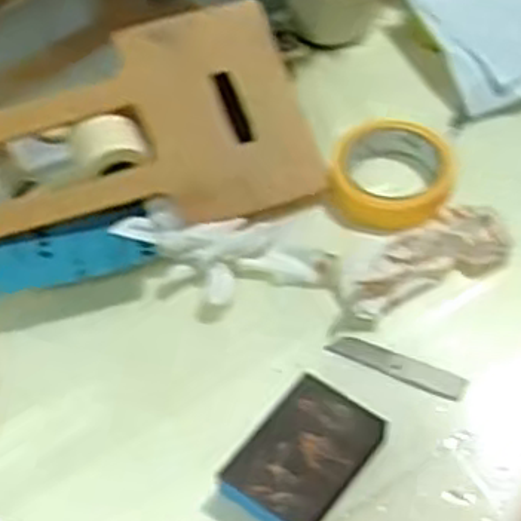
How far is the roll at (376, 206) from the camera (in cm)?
74.0
